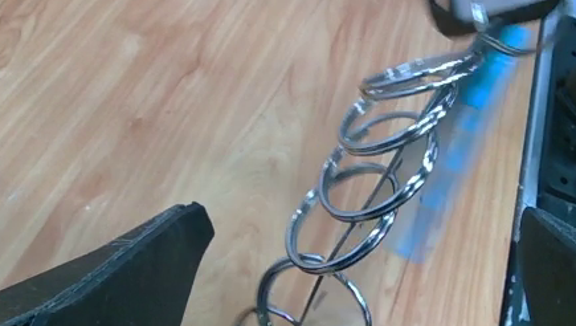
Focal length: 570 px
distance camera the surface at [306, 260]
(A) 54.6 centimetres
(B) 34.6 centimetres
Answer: B
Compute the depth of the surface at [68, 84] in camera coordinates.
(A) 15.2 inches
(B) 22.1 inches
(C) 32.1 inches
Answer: A
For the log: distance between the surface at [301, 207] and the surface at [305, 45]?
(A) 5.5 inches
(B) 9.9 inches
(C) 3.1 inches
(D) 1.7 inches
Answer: A
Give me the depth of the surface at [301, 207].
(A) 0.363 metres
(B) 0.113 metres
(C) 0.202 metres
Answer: A
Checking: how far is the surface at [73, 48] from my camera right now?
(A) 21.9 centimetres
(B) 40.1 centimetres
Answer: B
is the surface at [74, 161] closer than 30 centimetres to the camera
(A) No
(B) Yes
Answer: A
